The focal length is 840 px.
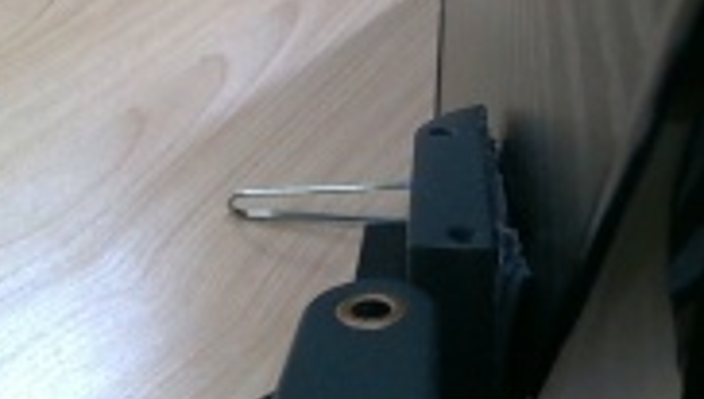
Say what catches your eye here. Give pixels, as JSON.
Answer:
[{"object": "thin metal wire", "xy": [303, 207]}]

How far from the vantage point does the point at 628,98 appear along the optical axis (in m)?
0.058

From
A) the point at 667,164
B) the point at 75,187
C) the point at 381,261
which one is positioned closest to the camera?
the point at 667,164

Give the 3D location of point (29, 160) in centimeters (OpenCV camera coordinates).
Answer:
(-10.5, -1.3, 29.1)

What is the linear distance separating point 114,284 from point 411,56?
16.5 centimetres

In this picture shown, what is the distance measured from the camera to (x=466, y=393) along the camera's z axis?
8.6cm

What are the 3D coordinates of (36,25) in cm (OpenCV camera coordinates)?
(-11.3, -6.4, 32.0)

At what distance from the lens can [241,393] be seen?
0.270m

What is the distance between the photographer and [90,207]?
0.945ft

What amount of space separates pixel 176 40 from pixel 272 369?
137mm

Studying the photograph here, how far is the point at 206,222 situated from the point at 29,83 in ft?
0.260

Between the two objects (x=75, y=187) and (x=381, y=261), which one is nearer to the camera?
(x=381, y=261)

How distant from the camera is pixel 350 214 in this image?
1.037 feet

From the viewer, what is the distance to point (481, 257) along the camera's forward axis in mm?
83

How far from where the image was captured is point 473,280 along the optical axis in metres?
0.083

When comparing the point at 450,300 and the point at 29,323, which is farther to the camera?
the point at 29,323

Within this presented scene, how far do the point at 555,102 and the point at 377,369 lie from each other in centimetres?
3.3

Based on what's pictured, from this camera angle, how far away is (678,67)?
5.0 cm
